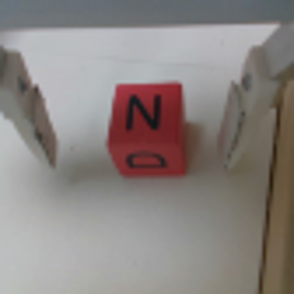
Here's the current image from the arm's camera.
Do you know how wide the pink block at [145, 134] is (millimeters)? about 32 millimeters
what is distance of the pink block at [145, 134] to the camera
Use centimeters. about 16.6 centimeters
